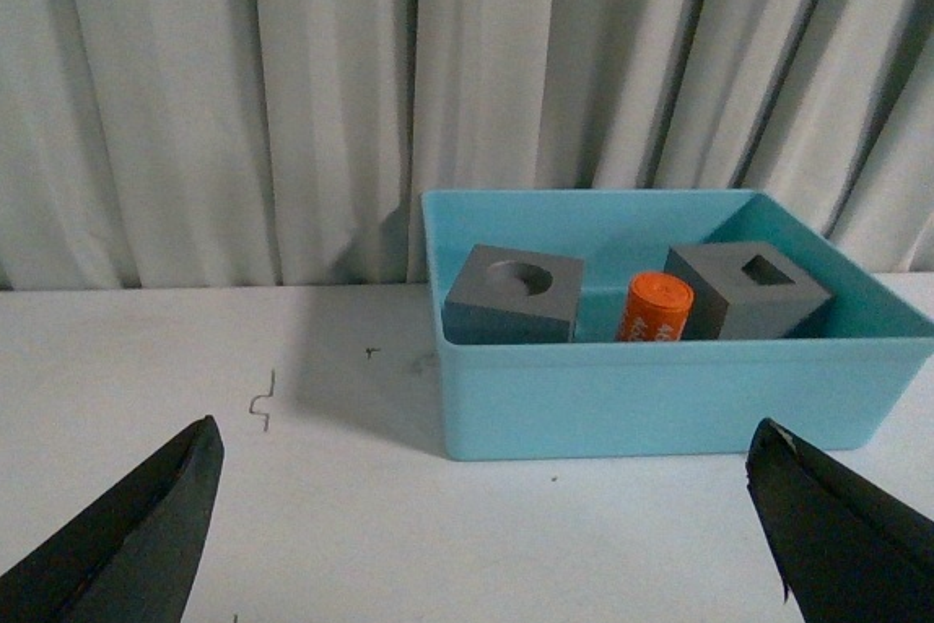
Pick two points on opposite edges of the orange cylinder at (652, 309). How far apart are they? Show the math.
Physical span ≈ 4.0 cm
Opposite edges: (626, 303), (685, 317)
Apparent span = sqrt((685 - 626)^2 + (317 - 303)^2) = 61 px
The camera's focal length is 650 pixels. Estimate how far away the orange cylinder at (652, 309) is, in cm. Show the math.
Distance = focal length * physical span / apparent span = 650 * 4.0 / 61 = 42.6 cm
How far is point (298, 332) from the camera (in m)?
0.569
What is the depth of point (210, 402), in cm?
49.0
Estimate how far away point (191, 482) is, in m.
0.088
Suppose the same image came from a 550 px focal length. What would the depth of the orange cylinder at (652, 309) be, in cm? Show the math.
Distance = focal length * physical span / apparent span = 550 * 4.0 / 61 = 36.1 cm
